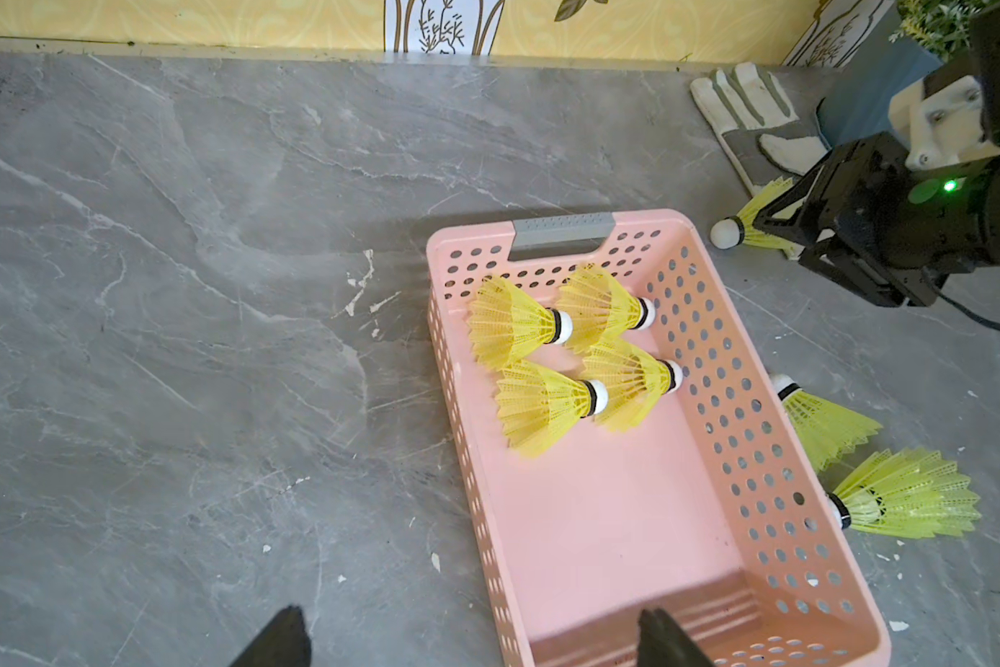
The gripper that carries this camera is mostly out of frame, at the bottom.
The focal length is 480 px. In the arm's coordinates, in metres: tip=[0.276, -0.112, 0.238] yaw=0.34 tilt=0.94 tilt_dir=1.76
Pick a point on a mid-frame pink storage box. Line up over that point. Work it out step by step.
Mid-frame pink storage box: pixel (679, 515)
Going straight down, the gripper lands at: (389, 623)
Gap right in the picture ~ 0.211 m
Gap up in the picture ~ 0.065 m
Picture right, in the arm's axes = (cos(yaw), sin(yaw)) = (cos(0.34), sin(0.34)) = (0.943, 0.333)
Picture up, in the arm's axes = (-sin(yaw), cos(yaw)) = (-0.333, 0.943)
Move = gap right * picture right + gap up * picture up = 0.211 * (0.943, 0.333) + 0.065 * (-0.333, 0.943) = (0.177, 0.132) m
Target = tip + move = (0.276, -0.112) + (0.177, 0.132) = (0.453, 0.020) m
Distance to move = sqrt(0.177**2 + 0.132**2) = 0.221 m
Lined up already (within 0.02 m)? 0.221 >= 0.02, so no
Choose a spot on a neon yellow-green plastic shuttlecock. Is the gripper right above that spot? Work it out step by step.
Neon yellow-green plastic shuttlecock: pixel (904, 497)
Going straight down, the gripper lands at: (389, 623)
Gap right in the picture ~ 0.363 m
Gap up in the picture ~ 0.073 m
Picture right, in the arm's axes = (cos(yaw), sin(yaw)) = (cos(0.34), sin(0.34)) = (0.943, 0.333)
Picture up, in the arm's axes = (-sin(yaw), cos(yaw)) = (-0.333, 0.943)
Move = gap right * picture right + gap up * picture up = 0.363 * (0.943, 0.333) + 0.073 * (-0.333, 0.943) = (0.318, 0.190) m
Target = tip + move = (0.276, -0.112) + (0.318, 0.190) = (0.594, 0.078) m
Distance to move = sqrt(0.318**2 + 0.190**2) = 0.370 m
Lined up (within 0.02 m)? 0.370 >= 0.02, so no
